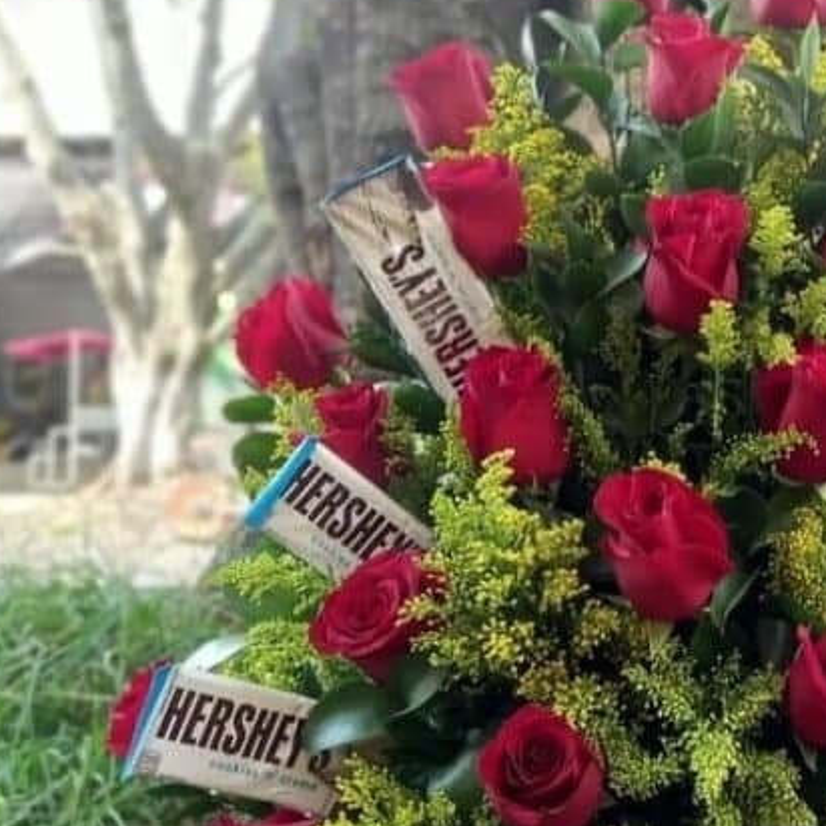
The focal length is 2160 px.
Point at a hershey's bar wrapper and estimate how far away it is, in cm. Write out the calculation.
Pixel: (416, 271)
Opposite edges: (361, 175), (468, 363)
Size in the image = √((468 - 361)² + (363 - 175)²) = 216 px
True size ≈ 11.8 cm
Depth = focal length · true size / size in the image = 2160 · 11.8 / 216 = 118.0 cm
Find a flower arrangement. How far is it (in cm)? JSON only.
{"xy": [682, 596], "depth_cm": 103.5}
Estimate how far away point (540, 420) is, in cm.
109.1
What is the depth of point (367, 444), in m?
1.177
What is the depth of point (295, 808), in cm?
114.4
